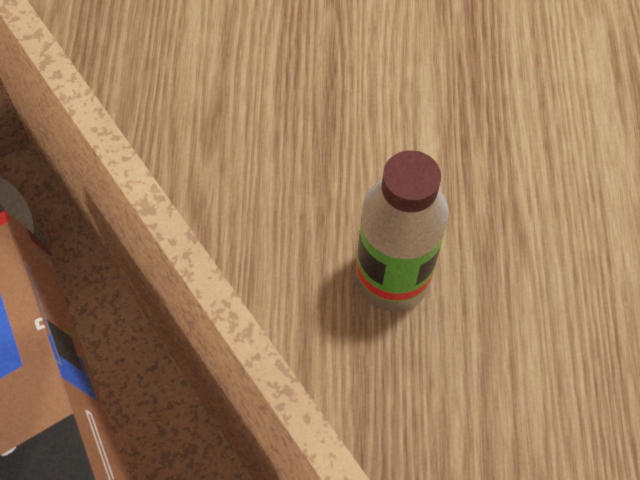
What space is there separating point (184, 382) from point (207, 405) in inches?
1.19

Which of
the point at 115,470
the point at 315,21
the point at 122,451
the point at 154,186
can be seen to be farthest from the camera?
the point at 315,21

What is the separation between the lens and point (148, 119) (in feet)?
2.169

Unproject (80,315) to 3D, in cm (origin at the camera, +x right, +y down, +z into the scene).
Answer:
(-14.6, 4.6, 59.2)

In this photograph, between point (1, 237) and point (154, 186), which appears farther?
point (1, 237)

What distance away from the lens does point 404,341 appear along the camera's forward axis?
0.590 meters

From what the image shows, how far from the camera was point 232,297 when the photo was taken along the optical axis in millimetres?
362

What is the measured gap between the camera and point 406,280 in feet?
1.832

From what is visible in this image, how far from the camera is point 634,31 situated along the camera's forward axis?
2.301 feet

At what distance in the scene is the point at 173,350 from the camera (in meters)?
0.551

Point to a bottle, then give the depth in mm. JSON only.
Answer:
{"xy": [401, 232], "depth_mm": 515}

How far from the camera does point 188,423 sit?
22.11 inches

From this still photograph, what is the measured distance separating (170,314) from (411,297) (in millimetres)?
173

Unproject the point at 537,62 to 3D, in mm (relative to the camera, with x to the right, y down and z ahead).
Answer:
(154, -126, 688)

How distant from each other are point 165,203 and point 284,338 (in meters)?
0.226

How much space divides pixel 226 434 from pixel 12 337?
0.156 metres

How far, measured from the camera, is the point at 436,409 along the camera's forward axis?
22.46 inches

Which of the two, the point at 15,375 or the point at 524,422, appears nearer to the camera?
the point at 15,375
